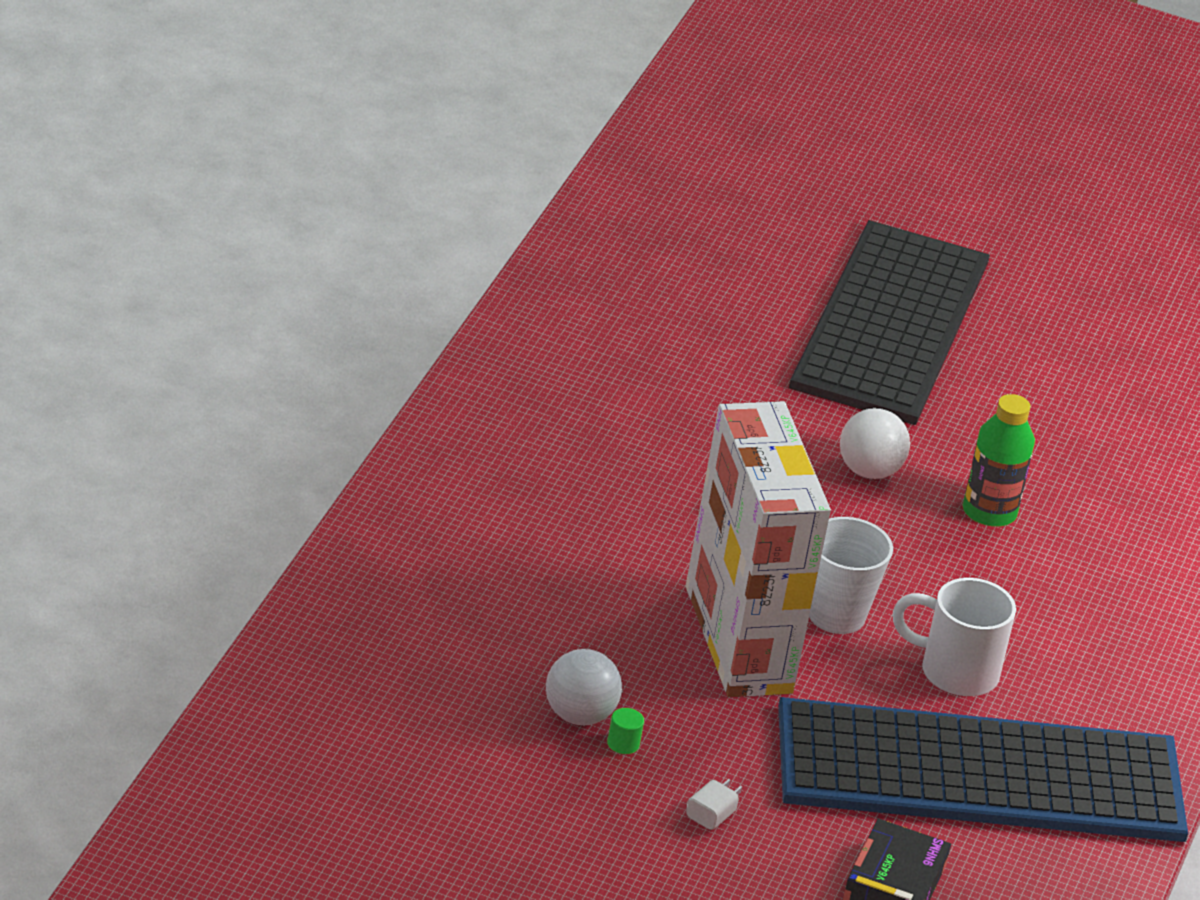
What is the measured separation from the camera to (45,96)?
5.993 m

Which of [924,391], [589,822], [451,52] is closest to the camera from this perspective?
[589,822]

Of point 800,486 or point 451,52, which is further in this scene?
point 451,52

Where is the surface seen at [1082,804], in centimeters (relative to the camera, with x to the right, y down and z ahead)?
(42.3, 31.1, 411.3)

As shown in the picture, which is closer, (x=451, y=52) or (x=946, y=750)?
(x=946, y=750)

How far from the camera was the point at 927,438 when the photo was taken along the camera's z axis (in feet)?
14.875

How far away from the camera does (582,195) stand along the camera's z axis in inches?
188.32

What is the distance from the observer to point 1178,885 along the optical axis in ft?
16.682

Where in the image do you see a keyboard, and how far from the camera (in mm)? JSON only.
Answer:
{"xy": [980, 769], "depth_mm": 4132}

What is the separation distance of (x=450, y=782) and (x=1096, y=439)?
854 mm

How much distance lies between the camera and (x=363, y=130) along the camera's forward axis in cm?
602.6

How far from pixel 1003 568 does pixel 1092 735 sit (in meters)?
0.255

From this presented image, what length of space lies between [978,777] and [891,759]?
3.07 inches

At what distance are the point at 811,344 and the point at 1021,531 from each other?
313 millimetres

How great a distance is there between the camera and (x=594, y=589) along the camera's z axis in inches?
168.76

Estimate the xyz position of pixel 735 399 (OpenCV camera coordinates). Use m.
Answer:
(0.131, -0.049, 4.543)

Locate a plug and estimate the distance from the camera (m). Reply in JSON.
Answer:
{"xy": [713, 804], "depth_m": 4.041}

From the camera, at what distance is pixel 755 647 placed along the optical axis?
4.159m

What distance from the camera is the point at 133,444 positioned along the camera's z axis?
5.453 metres
